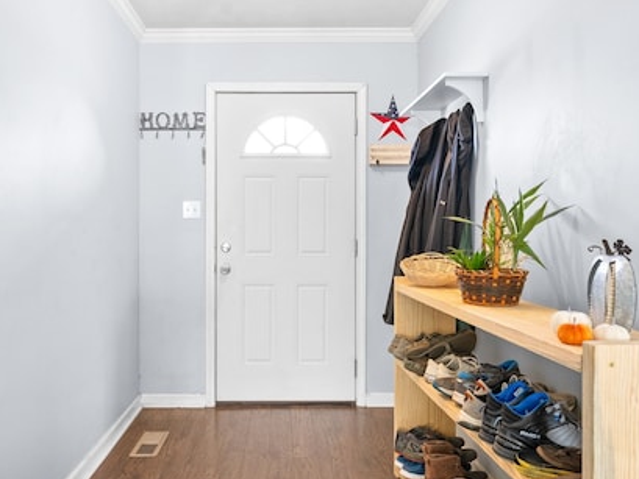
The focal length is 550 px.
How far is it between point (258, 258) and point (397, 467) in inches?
59.8

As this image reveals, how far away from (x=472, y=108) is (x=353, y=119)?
1137 mm

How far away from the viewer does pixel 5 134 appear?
1661 millimetres

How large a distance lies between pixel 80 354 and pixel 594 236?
2018 mm

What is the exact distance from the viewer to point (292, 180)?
11.2ft

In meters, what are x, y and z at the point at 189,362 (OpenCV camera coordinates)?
(-0.81, 0.77, 3.38)

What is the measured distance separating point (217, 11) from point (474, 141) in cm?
165

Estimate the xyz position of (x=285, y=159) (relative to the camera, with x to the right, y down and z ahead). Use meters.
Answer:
(-0.22, -0.50, 3.40)

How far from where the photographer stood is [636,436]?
3.33 feet

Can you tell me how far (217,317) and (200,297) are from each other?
17 cm

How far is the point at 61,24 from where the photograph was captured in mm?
2110

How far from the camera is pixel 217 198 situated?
3.37m

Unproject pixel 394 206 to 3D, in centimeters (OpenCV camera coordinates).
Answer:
(46, -21, 345)

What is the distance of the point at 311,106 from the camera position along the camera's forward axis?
3.41 meters

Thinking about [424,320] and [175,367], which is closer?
[424,320]

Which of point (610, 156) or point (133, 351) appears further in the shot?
point (133, 351)

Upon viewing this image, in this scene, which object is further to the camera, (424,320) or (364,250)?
(364,250)

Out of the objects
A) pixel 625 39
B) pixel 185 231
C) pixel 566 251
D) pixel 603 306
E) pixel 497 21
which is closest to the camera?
pixel 603 306

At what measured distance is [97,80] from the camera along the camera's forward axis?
8.38ft

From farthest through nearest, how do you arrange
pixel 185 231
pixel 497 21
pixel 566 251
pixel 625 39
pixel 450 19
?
pixel 185 231
pixel 450 19
pixel 497 21
pixel 566 251
pixel 625 39

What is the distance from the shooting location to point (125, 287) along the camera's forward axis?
3.06m

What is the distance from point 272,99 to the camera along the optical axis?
339 cm

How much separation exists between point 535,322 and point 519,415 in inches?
9.6
